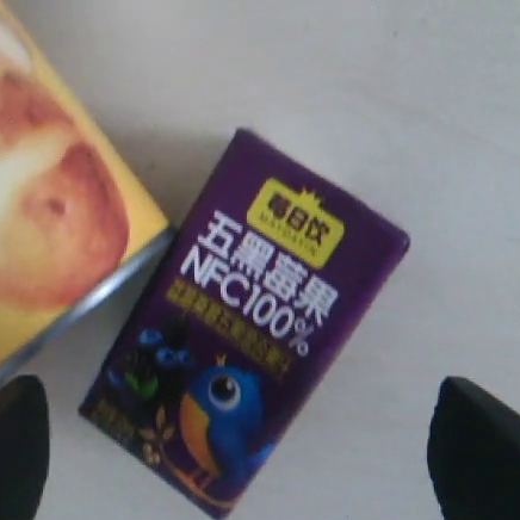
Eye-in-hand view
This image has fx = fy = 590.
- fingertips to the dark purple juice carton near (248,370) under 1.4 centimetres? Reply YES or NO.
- NO
